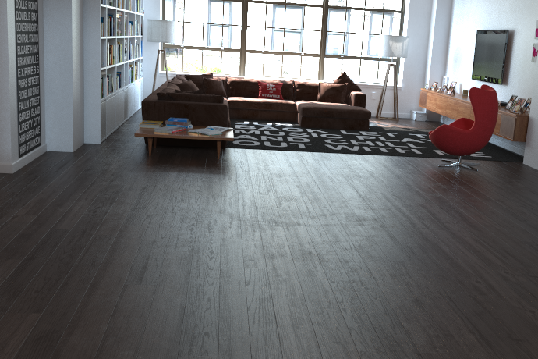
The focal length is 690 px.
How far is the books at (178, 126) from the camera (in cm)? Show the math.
Endpoints: (165, 126), (192, 125)
Actual span: about 32.9 cm
Apparent span = sqrt((192 - 165)^2 + (126 - 125)^2) = 27 px
Depth = focal length * actual span / apparent span = 690 * 32.9 / 27 = 840.8 cm
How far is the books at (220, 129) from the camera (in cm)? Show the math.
Endpoints: (205, 127), (232, 129)
Actual span: about 32.8 cm
Apparent span = sqrt((232 - 205)^2 + (129 - 127)^2) = 27 px
Depth = focal length * actual span / apparent span = 690 * 32.8 / 27 = 838.2 cm
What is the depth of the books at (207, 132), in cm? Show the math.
Endpoints: (188, 130), (224, 131)
Actual span: about 42.0 cm
Apparent span = sqrt((224 - 188)^2 + (131 - 130)^2) = 36 px
Depth = focal length * actual span / apparent span = 690 * 42.0 / 36 = 805.0 cm
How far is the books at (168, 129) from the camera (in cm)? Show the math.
Endpoints: (154, 129), (187, 131)
Actual span: about 38.0 cm
Apparent span = sqrt((187 - 154)^2 + (131 - 129)^2) = 33 px
Depth = focal length * actual span / apparent span = 690 * 38.0 / 33 = 794.5 cm
